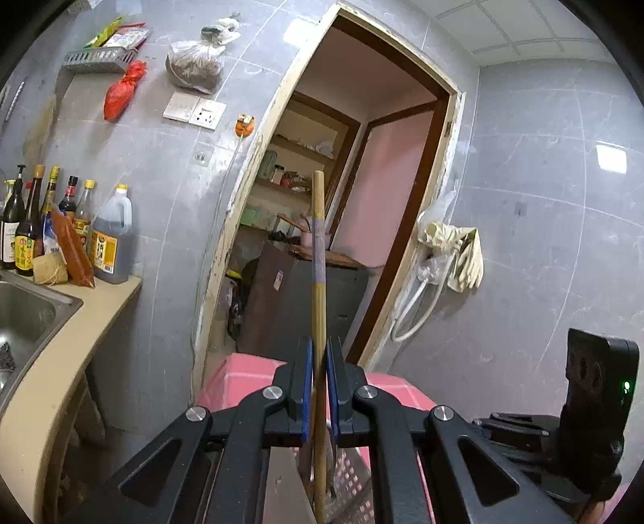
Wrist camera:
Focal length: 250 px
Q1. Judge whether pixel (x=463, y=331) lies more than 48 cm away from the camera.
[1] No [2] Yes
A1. 2

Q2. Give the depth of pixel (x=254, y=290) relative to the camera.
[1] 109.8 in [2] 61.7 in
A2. 2

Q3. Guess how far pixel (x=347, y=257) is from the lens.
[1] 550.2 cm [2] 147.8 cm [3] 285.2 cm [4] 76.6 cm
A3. 2

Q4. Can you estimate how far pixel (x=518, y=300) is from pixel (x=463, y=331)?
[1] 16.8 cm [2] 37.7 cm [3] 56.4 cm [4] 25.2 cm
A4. 4

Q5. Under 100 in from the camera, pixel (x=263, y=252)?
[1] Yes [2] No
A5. 1

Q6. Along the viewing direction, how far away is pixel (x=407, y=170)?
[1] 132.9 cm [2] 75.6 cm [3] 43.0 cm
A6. 1

